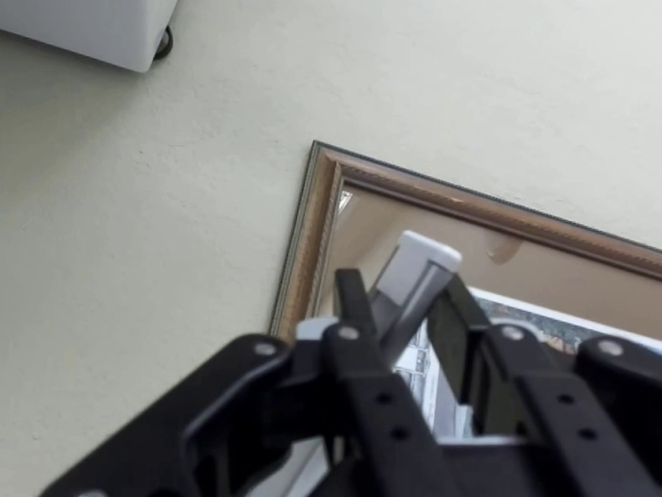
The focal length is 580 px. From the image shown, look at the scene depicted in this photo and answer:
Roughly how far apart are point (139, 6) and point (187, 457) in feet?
1.486

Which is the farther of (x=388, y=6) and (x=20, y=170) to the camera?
(x=388, y=6)

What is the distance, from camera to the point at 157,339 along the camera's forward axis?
46.8 cm

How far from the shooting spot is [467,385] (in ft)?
0.458

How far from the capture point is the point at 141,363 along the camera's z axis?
45.7cm

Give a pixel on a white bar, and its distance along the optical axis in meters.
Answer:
(411, 270), 0.163 meters

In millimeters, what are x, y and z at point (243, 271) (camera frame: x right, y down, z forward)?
(-79, 21, 512)

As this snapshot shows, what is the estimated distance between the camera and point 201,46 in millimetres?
582

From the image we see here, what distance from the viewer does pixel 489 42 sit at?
0.713 meters

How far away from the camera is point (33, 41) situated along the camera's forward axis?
1.711ft

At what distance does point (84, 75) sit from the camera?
0.529 m

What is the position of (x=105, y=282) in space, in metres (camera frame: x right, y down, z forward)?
(-0.188, 0.028, 0.470)

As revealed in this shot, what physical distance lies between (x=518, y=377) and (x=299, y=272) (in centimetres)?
41.2

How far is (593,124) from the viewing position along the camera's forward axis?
2.349ft

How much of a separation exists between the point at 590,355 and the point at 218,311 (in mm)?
401

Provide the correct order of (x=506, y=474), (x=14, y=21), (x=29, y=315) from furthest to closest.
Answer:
(x=14, y=21)
(x=29, y=315)
(x=506, y=474)

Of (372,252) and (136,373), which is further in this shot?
(372,252)

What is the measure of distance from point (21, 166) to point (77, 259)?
0.098m
